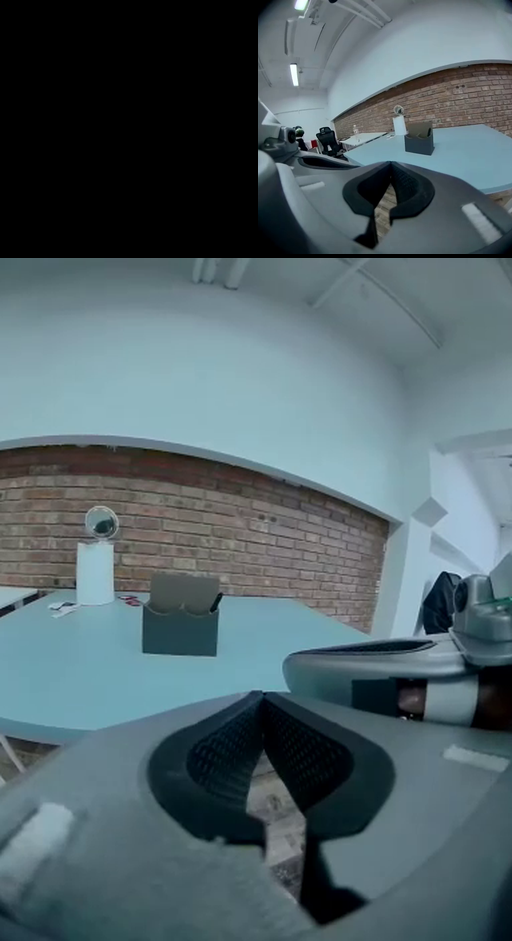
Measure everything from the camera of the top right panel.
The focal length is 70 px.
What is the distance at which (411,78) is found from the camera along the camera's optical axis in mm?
761

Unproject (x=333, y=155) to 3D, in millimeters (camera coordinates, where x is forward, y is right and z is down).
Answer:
(1636, -1307, 713)

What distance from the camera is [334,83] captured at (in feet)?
6.99

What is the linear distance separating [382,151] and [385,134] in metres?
0.68

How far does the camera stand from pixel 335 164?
104mm

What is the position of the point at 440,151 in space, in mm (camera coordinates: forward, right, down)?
(315, 280, 128)

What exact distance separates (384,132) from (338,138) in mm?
2563

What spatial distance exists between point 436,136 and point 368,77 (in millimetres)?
1267

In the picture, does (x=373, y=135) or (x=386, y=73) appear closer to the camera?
(x=386, y=73)

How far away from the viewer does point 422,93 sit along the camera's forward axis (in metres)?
0.78

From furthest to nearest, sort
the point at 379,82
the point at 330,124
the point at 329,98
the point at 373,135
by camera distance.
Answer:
the point at 330,124, the point at 329,98, the point at 373,135, the point at 379,82

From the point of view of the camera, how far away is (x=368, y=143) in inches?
29.68

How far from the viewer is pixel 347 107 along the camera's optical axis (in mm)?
1691

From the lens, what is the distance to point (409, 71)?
0.70 meters

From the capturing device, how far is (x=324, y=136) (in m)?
1.51

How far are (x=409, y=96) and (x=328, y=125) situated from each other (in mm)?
3479

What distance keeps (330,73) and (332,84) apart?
40.8 cm

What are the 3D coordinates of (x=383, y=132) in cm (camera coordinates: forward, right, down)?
(125.4, -2.1, 8.8)

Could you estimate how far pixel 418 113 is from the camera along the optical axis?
861 mm

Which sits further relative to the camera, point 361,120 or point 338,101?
point 338,101

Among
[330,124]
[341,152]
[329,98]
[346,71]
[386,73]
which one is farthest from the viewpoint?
[330,124]

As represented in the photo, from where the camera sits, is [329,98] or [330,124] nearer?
[329,98]

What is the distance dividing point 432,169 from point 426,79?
0.92 m
